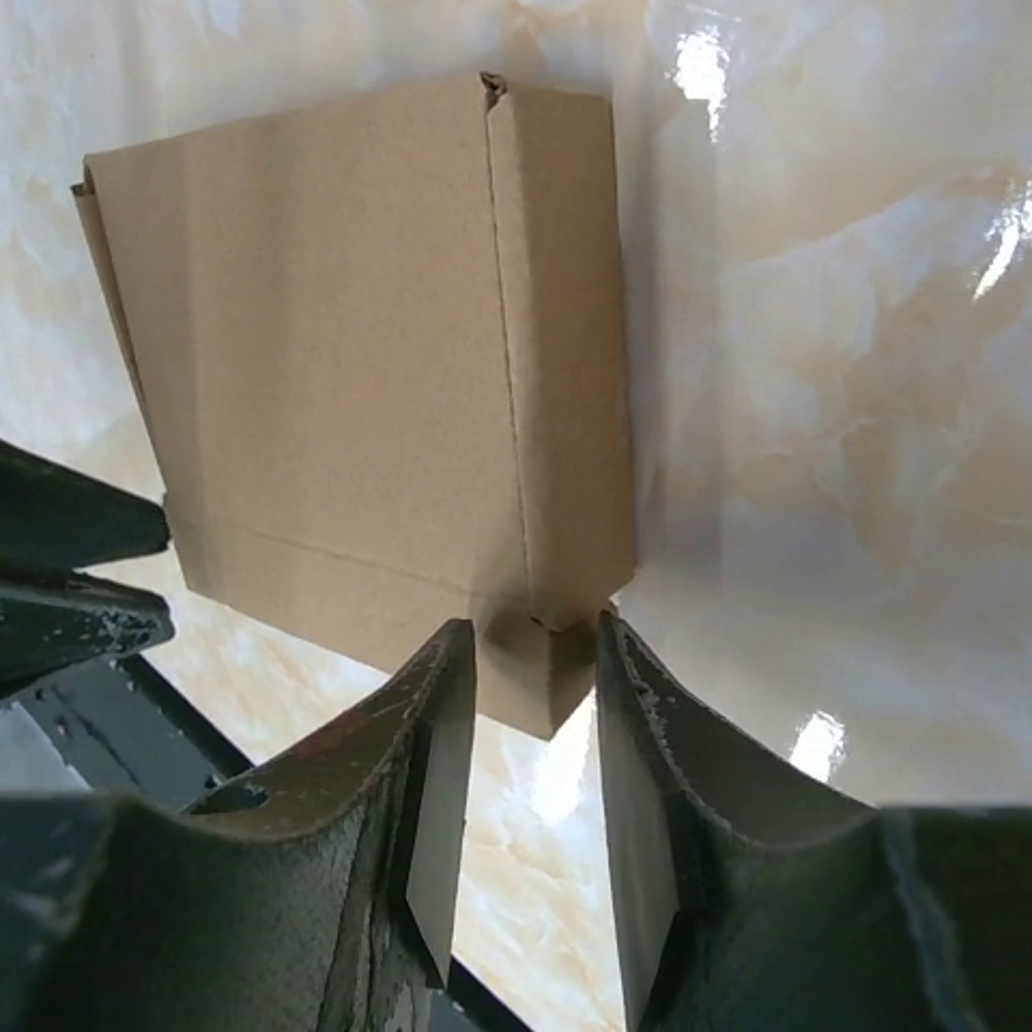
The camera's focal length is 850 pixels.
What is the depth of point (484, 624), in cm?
15.2
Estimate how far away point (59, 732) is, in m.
0.442
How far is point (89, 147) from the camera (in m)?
0.238
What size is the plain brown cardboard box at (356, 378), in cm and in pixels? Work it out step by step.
Real span ≈ 10.9 cm
Edges: (340, 101), (374, 665)
Apparent span = √((374 − 340)² + (665 − 101)²) = 565 px
